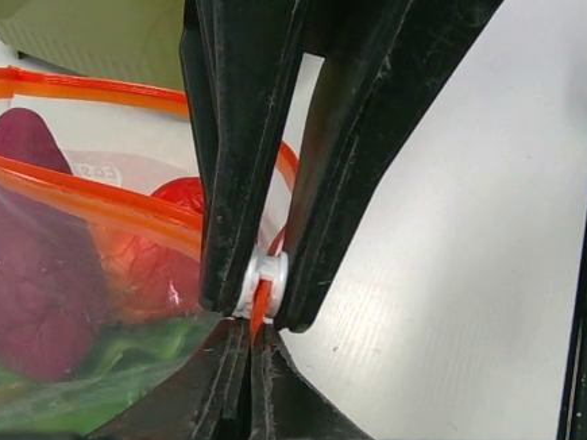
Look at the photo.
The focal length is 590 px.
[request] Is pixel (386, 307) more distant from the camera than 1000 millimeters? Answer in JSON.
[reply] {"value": false}
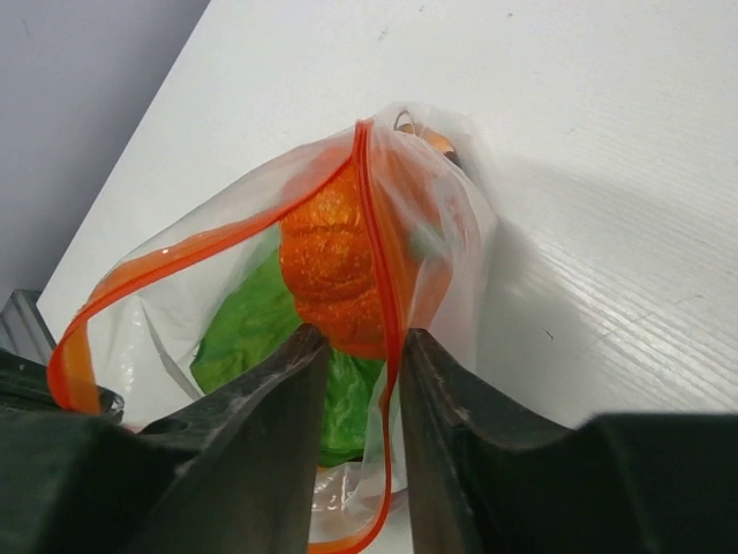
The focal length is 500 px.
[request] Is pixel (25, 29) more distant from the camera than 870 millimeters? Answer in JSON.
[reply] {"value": false}
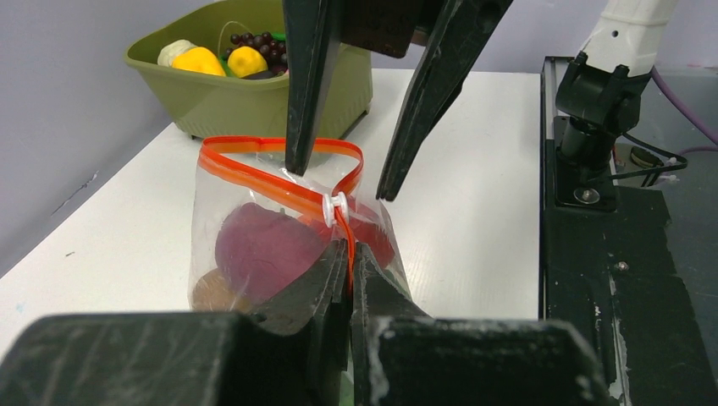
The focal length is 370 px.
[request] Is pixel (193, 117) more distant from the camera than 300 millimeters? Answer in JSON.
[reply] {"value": true}
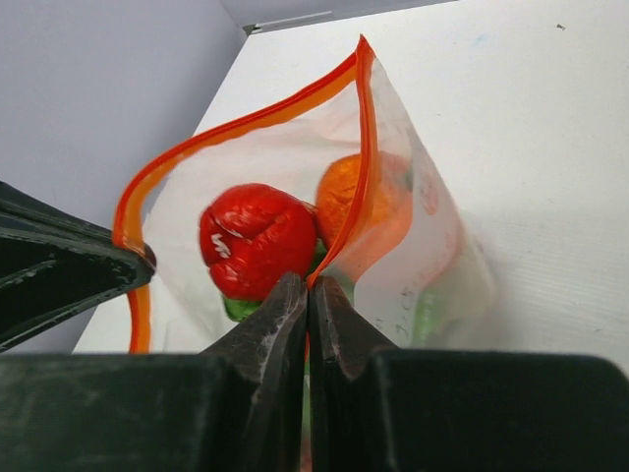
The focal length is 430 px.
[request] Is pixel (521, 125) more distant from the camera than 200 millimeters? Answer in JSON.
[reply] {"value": true}
